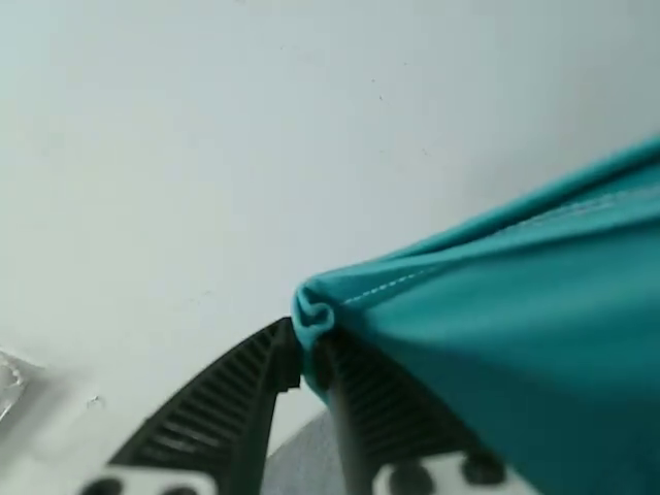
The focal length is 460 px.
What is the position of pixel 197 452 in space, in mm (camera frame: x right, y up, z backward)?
(-23, -36, -81)

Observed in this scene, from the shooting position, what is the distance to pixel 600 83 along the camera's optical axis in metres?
0.360

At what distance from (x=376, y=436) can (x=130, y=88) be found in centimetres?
30.9

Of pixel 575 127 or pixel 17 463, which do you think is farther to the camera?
pixel 17 463

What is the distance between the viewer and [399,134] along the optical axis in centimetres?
36.1

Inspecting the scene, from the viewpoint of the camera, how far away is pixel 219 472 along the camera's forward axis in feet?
0.252

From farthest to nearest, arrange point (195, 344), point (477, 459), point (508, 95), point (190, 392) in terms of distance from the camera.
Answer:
point (195, 344) > point (508, 95) > point (190, 392) > point (477, 459)

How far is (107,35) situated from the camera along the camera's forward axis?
304mm

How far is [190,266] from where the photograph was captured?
380 mm

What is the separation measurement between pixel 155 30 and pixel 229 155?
0.093 metres

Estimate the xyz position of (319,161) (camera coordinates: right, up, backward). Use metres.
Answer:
(-0.007, 0.068, -0.361)

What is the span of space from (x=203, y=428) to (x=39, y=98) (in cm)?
31.5

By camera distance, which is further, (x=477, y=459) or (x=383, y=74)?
(x=383, y=74)

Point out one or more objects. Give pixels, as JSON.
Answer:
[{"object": "teal shirt", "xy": [496, 298]}]

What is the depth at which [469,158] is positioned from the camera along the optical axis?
377 mm

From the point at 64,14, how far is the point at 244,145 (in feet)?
0.453

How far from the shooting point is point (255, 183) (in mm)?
360

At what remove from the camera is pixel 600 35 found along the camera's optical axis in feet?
1.129
